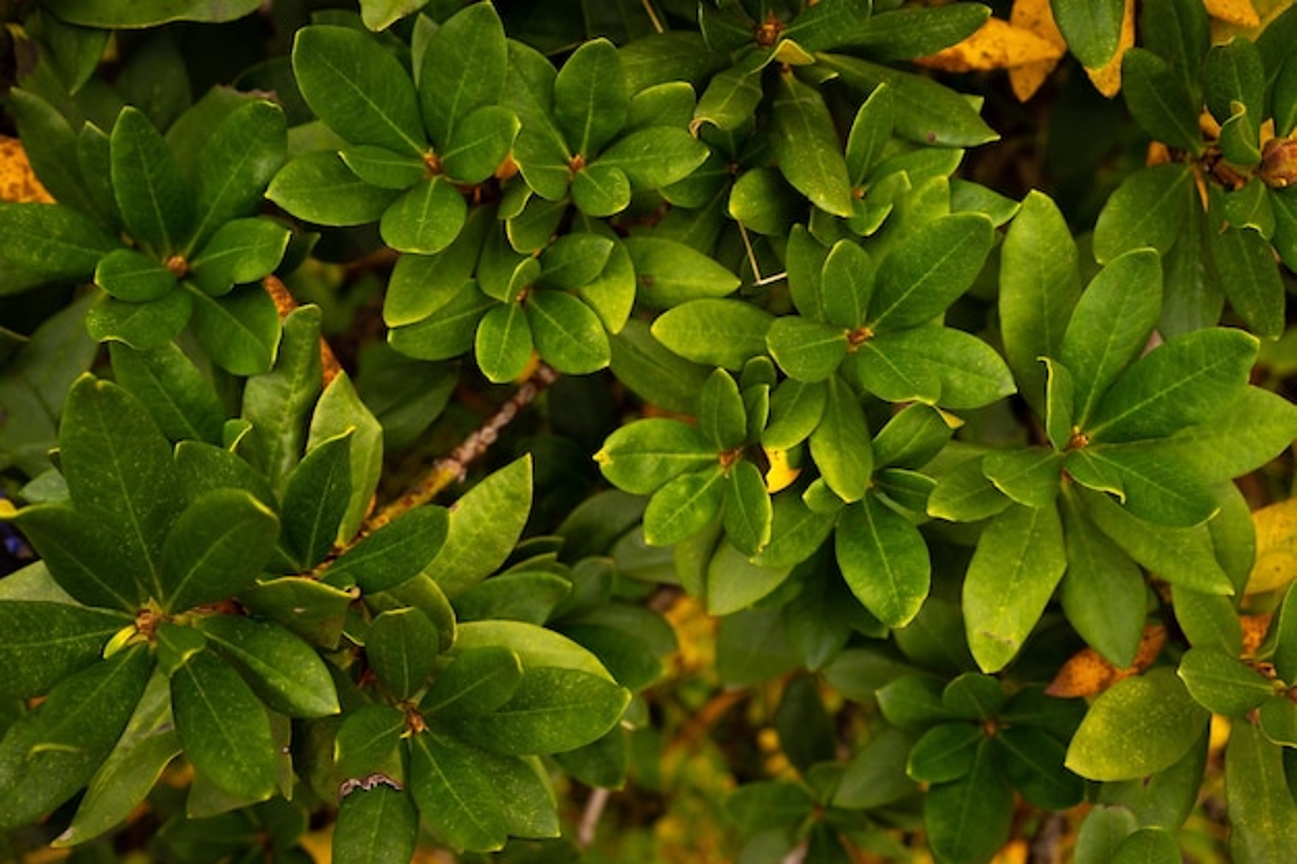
**Question:** Tell me the distance between the camera and the glossy green leaf seen at (x=1012, y=581). Measure in cm.
**Answer:** 69.6cm or so.

**Question:** What's the glossy green leaf seen at (x=1012, y=581)'s width (cm)?
**Answer:** It's about 3.3cm across.

**Question:** At what distance from the camera does the green leaf seen at (x=548, y=713) appear (cm)?
**Answer:** 65.8cm.

**Question:** What's the grasp width for the green leaf seen at (x=548, y=713) (cm)?
**Answer:** Probably around 3.0cm.

**Question:** Find the distance between the yellow leaf seen at (x=993, y=50) and the camera. Measure in cm.
**Answer:** 78.9cm.

